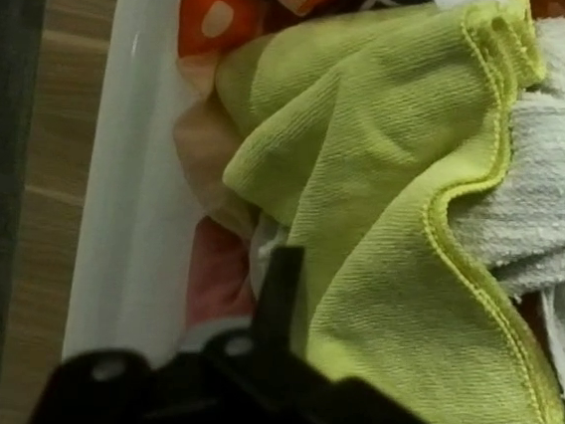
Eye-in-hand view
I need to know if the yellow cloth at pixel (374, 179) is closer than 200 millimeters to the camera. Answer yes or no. no
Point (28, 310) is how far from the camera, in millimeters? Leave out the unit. 821
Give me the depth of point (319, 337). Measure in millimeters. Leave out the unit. 326
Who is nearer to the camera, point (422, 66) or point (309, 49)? point (422, 66)
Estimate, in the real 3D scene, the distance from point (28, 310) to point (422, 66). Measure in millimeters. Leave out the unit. 649
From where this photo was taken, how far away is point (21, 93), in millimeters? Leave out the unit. 1686
